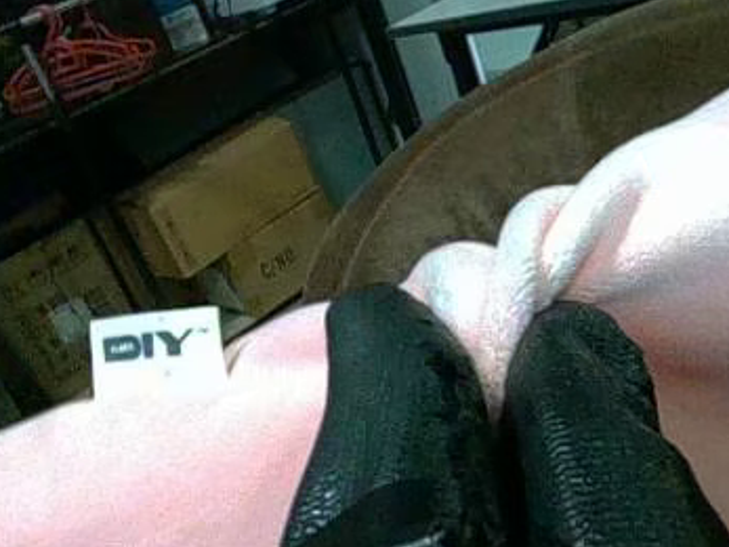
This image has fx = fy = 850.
Question: Is the separation between the spot at pixel (484, 102) and the camera under 50 cm? Return JSON.
Answer: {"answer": false}

Question: Judge whether the spot at pixel (101, 541) lies more than 6 cm away from the camera. Return JSON.
Answer: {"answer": true}

Question: What is the distance between the camera and the spot at pixel (534, 495)? [centimetres] Return JSON.
Answer: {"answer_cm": 6.7}

Question: Find how much deeper the spot at pixel (435, 181) is than the spot at pixel (488, 457) in this image. [centimetres] Return JSON.
Answer: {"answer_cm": 74.6}

Question: What distance is the spot at pixel (517, 217) from the camera at? [centimetres] Return JSON.
Answer: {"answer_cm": 10.4}

Question: How far is it from the spot at pixel (534, 495) over to the spot at pixel (484, 102)? [centimetres] Return JSON.
Answer: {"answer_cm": 79.8}

